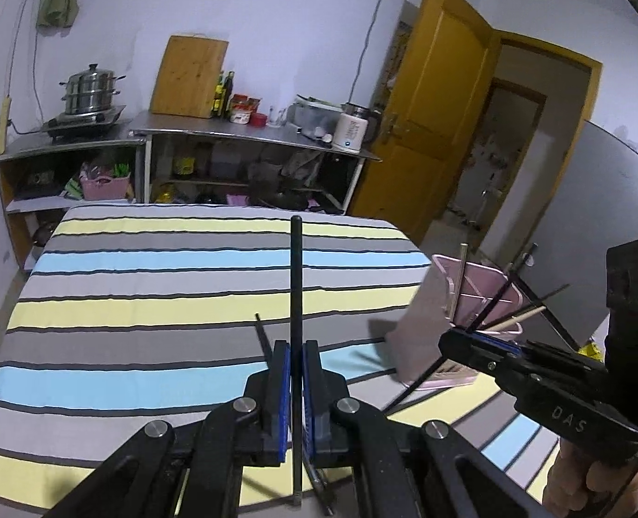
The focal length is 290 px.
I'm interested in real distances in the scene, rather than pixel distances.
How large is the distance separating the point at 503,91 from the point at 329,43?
250.9 cm

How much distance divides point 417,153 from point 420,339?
1.592 meters

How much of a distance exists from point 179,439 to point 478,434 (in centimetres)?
37.3

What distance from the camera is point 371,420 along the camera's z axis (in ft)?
0.231

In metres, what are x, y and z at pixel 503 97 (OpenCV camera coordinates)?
(2.234, -1.951, 2.484)

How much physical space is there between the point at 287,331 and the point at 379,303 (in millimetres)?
169

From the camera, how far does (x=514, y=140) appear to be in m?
2.772

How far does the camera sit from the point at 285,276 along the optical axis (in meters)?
0.425

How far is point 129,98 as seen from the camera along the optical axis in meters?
1.046

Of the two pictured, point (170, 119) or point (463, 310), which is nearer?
point (463, 310)

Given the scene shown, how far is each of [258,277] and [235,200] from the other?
44.44 inches

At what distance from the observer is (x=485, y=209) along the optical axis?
350.0 centimetres

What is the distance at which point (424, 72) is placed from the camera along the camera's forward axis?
4.179ft

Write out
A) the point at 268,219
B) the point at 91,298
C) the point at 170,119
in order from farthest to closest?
the point at 170,119 > the point at 268,219 > the point at 91,298

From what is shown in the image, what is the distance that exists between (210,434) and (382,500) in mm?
46

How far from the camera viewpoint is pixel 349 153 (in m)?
1.291

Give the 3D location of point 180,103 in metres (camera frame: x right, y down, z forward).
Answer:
(-0.666, -0.790, 1.151)

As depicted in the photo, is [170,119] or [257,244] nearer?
[257,244]

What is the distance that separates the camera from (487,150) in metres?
3.205

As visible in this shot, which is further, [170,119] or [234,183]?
[234,183]

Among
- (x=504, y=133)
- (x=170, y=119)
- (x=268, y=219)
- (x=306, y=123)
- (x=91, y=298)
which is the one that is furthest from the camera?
(x=504, y=133)

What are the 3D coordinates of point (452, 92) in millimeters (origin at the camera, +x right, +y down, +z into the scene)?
(851, -1040, 1426)

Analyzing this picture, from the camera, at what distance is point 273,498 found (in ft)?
0.577
